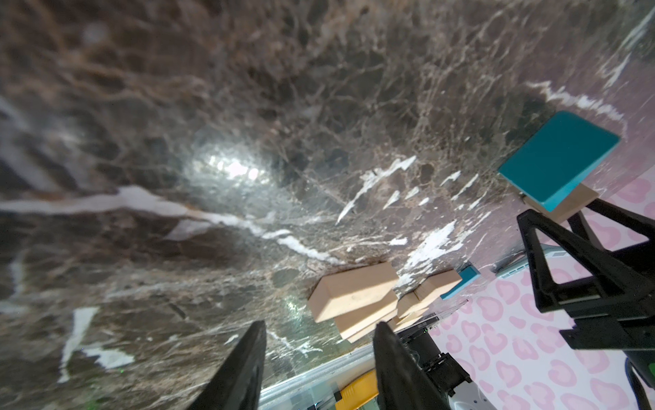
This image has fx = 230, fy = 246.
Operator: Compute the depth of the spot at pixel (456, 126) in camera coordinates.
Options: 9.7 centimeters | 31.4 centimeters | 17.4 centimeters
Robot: 9.7 centimeters
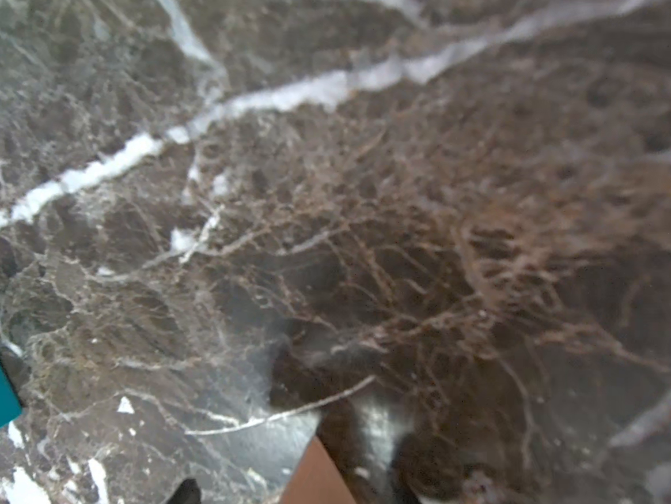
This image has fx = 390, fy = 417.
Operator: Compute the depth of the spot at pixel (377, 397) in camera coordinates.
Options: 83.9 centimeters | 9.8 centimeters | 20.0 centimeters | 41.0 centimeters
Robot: 9.8 centimeters
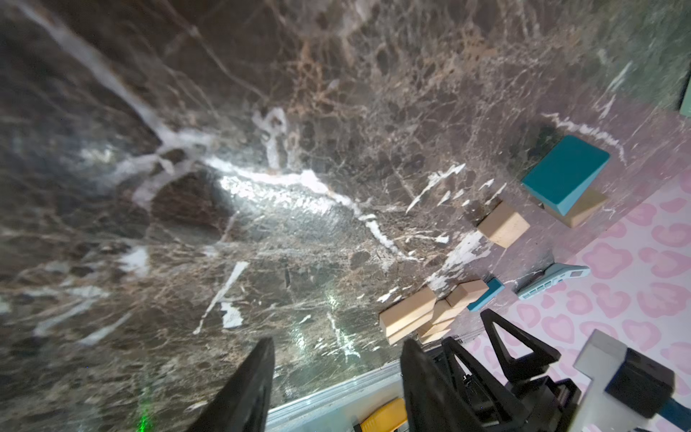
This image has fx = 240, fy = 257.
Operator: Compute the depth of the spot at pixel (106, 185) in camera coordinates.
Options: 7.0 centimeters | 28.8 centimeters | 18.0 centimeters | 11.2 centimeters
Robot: 7.0 centimeters
